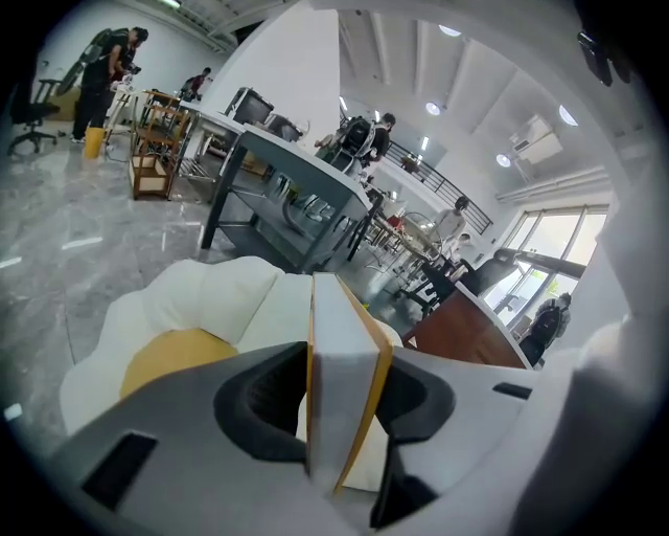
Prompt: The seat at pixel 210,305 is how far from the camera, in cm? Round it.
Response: around 36cm

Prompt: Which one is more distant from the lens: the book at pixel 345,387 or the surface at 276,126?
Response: the surface at 276,126

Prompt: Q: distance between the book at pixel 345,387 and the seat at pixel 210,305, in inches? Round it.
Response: around 18in

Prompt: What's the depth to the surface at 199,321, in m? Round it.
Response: around 0.34m

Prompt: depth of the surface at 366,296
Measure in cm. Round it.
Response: around 109cm

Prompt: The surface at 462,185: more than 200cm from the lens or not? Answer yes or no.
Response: yes

